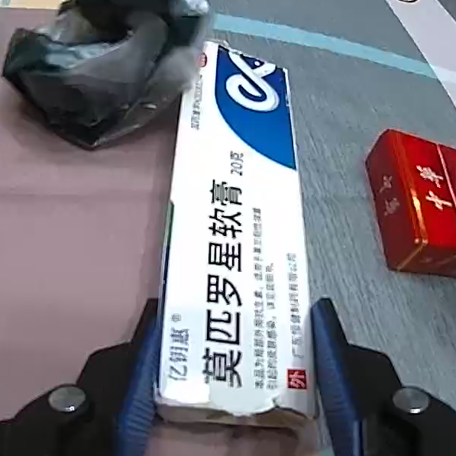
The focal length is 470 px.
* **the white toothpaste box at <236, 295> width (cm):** 3.9
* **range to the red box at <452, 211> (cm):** 17.1
